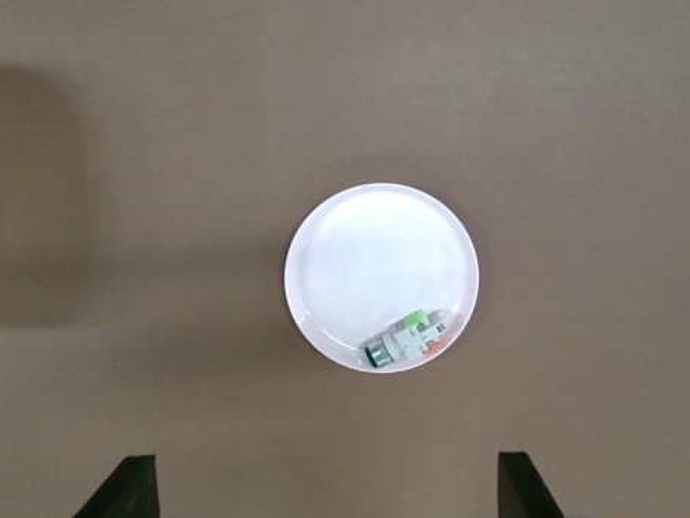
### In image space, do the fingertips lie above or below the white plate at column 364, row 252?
In the image, the fingertips are below the white plate at column 364, row 252.

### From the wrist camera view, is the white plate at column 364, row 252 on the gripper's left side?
No

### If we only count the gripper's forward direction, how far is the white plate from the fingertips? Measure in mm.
Roughly 401 millimeters.

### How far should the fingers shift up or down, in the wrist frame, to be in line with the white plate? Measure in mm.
15 millimeters up in the tool frame.

